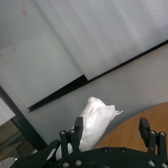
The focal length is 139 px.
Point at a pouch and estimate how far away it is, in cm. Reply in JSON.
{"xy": [93, 122], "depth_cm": 20.1}
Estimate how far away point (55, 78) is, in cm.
102.9
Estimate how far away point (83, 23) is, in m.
0.615
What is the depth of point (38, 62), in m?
1.052
